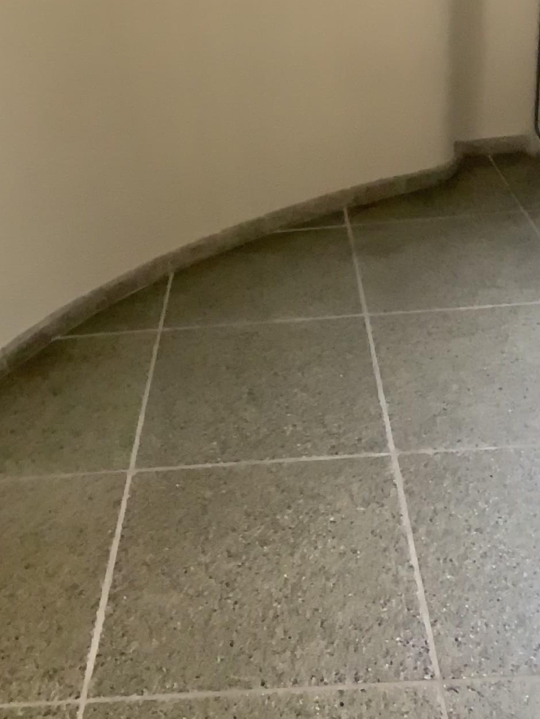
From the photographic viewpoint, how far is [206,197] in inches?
134

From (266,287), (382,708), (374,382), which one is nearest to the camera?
(382,708)

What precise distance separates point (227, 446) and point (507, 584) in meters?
0.81

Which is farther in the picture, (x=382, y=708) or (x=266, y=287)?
(x=266, y=287)

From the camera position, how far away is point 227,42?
3188mm

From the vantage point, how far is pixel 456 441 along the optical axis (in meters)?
2.36

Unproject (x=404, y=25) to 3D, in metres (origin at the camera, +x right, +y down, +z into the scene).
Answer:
(0.52, -1.28, 3.48)

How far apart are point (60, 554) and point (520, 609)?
3.33ft

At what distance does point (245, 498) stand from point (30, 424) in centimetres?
72

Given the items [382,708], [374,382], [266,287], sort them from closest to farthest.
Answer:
[382,708] < [374,382] < [266,287]

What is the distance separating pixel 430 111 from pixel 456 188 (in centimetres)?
34

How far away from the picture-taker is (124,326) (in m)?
3.04

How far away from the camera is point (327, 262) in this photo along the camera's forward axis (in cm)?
333

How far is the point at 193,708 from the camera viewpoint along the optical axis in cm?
174

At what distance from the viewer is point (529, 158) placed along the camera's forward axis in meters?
4.04

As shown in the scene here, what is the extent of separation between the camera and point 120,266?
321 centimetres

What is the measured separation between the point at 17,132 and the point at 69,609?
1445mm

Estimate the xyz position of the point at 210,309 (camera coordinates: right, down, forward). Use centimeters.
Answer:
(-20, -17, 309)

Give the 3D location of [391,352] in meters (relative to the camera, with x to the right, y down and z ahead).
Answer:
(0.36, -0.02, 2.76)

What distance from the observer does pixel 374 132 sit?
367 cm

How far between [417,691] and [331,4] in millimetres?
2497
